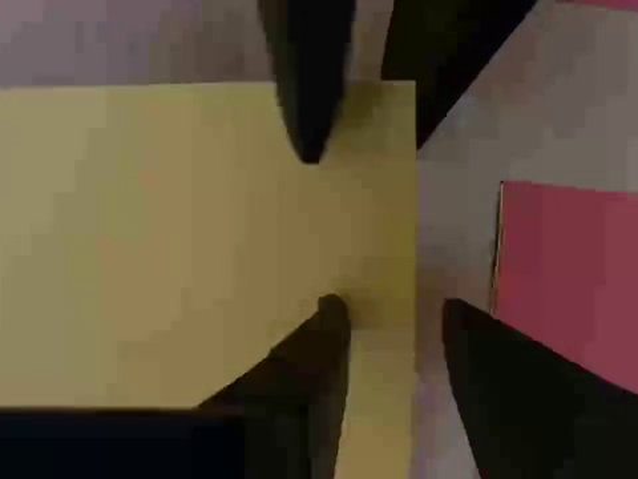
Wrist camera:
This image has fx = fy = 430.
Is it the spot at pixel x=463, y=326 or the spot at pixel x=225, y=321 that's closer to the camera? the spot at pixel x=463, y=326
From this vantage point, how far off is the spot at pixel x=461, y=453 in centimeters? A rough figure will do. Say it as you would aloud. twelve centimetres
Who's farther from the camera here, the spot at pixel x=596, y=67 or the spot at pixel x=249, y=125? the spot at pixel x=596, y=67
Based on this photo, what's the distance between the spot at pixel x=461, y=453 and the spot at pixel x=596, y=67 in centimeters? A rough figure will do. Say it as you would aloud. twelve centimetres
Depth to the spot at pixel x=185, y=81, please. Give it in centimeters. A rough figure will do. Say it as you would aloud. twelve centimetres
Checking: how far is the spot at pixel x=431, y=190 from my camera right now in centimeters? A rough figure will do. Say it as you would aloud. twelve centimetres
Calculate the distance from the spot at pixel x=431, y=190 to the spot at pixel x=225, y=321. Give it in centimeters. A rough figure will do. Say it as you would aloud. seven centimetres
